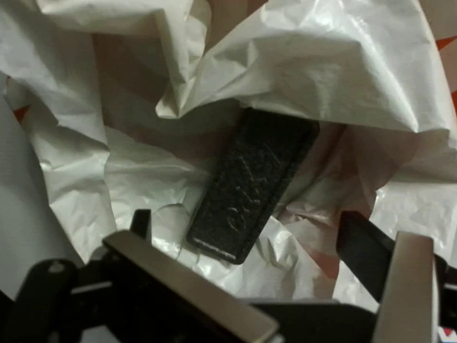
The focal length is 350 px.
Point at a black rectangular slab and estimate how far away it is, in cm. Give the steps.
Location: (250, 186)
Edge pixels: (217, 165), (281, 197)
Apparent span = √((281 − 217)² + (197 − 165)²) = 72 px
Actual span ≈ 5.0 cm
Depth = focal length × actual span ÷ apparent span = 350 × 5.0 ÷ 72 = 24.3 cm
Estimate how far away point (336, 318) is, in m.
0.089
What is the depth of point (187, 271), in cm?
9.7
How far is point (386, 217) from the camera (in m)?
0.211
